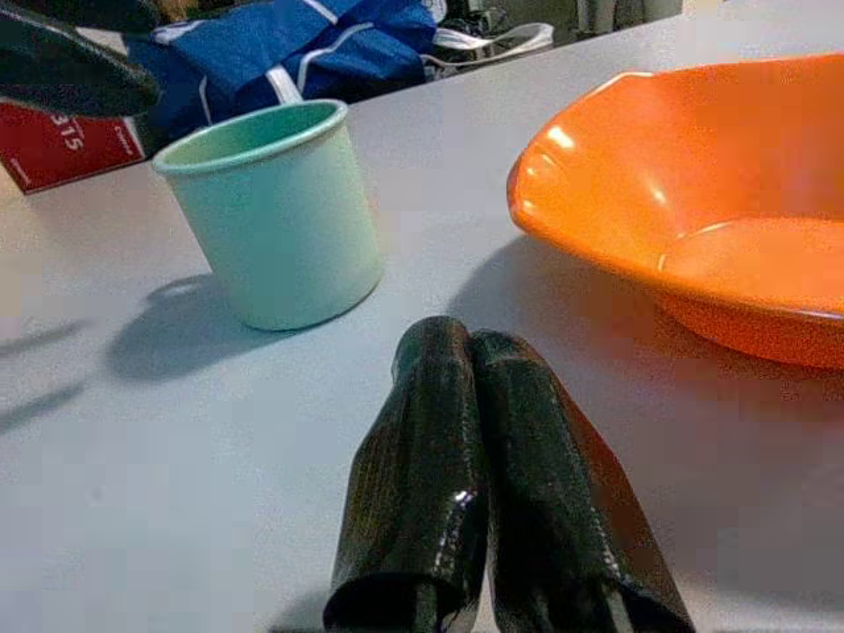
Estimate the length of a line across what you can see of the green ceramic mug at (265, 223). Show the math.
Actual span ≈ 7.1 cm
Edges: (200, 244), (364, 192)
Span in pixels = sqrt((364 - 200)^2 + (244 - 192)^2) = 172 px
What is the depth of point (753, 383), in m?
0.152
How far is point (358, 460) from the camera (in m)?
0.068
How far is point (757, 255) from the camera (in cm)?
19.9
